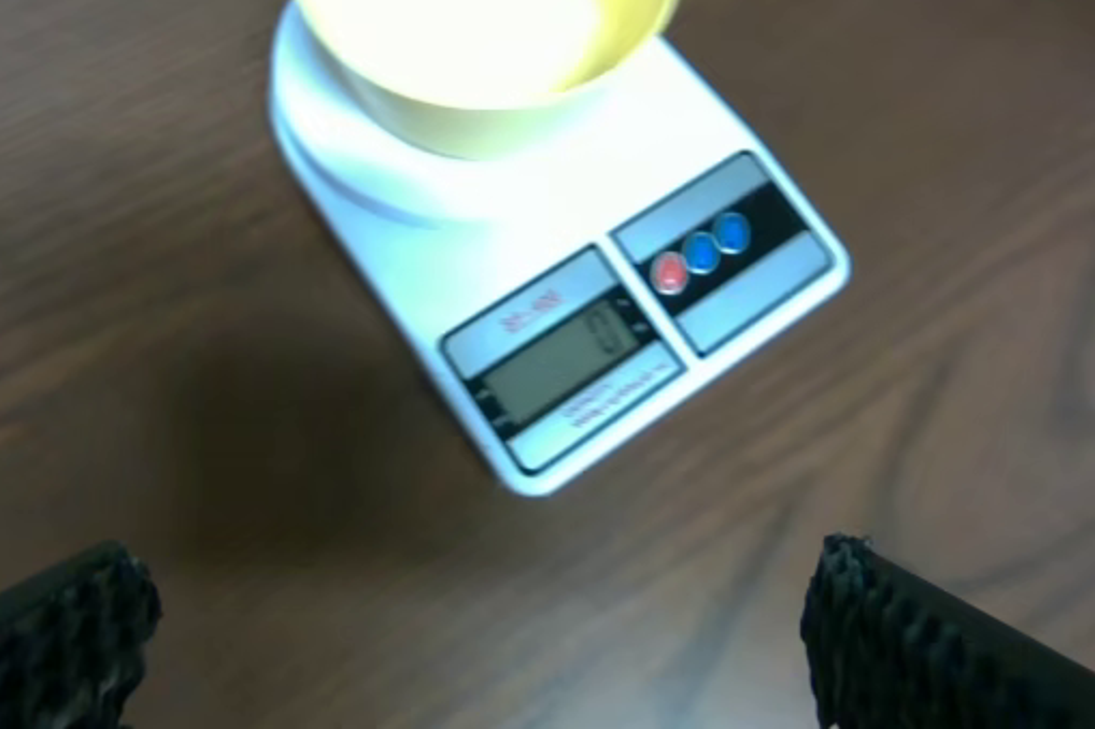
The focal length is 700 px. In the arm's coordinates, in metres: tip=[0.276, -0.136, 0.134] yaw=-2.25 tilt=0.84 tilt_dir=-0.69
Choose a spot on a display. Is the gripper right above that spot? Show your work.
Display: pixel (592, 340)
Going straight down, the gripper lands at: (474, 609)
Gap right in the image ≈ 0.039 m
Gap up in the image ≈ 0.085 m
Image right, in the arm's axes = (cos(yaw), sin(yaw)) = (cos(-2.25), sin(-2.25)) = (-0.628, -0.778)
Image up, in the arm's axes = (-sin(yaw), cos(yaw)) = (0.778, -0.628)
Move = gap right × image right + gap up × image up = 0.039 × (-0.628, -0.778) + 0.085 × (0.778, -0.628) = (0.042, -0.084) m
Target = tip + move = (0.276, -0.136) + (0.042, -0.084) = (0.318, -0.220) m
Distance to move = √(0.042² + (-0.084)²) = 0.094 m
Lined up (within 0.02 m)? 0.094 ≥ 0.02, so no
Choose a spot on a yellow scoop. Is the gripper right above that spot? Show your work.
Yellow scoop: pixel (476, 39)
Going straight down, the gripper lands at: (474, 609)
Gap right in the image ≈ -0.001 m
Gap up in the image ≈ 0.188 m
Image right, in the arm's axes = (cos(yaw), sin(yaw)) = (cos(-2.25), sin(-2.25)) = (-0.628, -0.778)
Image up, in the arm's axes = (-sin(yaw), cos(yaw)) = (0.778, -0.628)
Move = gap right × image right + gap up × image up = -0.001 × (-0.628, -0.778) + 0.188 × (0.778, -0.628) = (0.147, -0.117) m
Target = tip + move = (0.276, -0.136) + (0.147, -0.117) = (0.423, -0.253) m
Distance to move = √(0.147² + (-0.117)²) = 0.188 m
Lined up (within 0.02 m)? 0.188 ≥ 0.02, so no
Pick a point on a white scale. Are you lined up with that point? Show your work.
White scale: pixel (588, 267)
Going straight down, the gripper lands at: (474, 609)
Gap right in the image ≈ 0.038 m
Gap up in the image ≈ 0.112 m
Image right, in the arm's axes = (cos(yaw), sin(yaw)) = (cos(-2.25), sin(-2.25)) = (-0.628, -0.778)
Image up, in the arm's axes = (-sin(yaw), cos(yaw)) = (0.778, -0.628)
Move = gap right × image right + gap up × image up = 0.038 × (-0.628, -0.778) + 0.112 × (0.778, -0.628) = (0.063, -0.100) m
Target = tip + move = (0.276, -0.136) + (0.063, -0.100) = (0.339, -0.236) m
Distance to move = √(0.063² + (-0.100)²) = 0.118 m
Lined up (within 0.02 m)? 0.118 ≥ 0.02, so no
